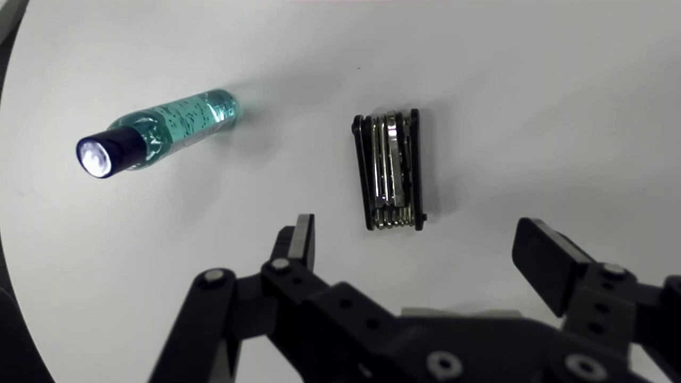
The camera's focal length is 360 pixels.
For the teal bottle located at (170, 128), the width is 3.0 cm.
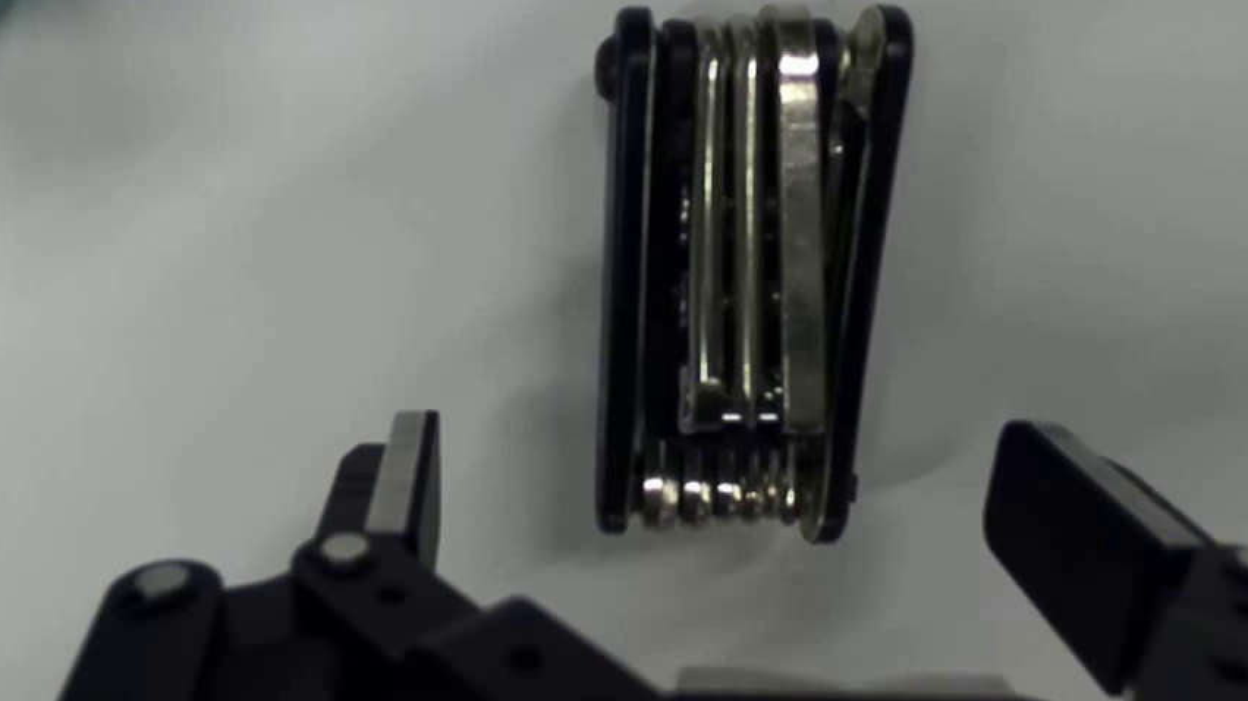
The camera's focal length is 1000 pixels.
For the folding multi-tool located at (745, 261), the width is 4.3 cm.
